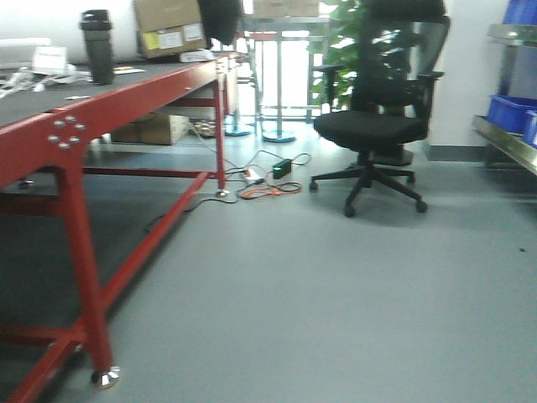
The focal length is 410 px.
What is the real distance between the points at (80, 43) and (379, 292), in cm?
161.6
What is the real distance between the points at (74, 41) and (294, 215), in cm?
135.3
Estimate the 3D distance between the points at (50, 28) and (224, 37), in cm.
106.5
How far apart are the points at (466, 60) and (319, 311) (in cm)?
204.2
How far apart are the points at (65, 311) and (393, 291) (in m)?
1.24
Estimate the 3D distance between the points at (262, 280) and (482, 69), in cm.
204.7
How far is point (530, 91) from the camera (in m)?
2.66
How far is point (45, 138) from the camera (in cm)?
85.6
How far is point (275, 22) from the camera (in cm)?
320.4
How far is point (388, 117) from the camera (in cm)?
238.8
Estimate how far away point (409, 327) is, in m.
1.42
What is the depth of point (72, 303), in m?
1.57
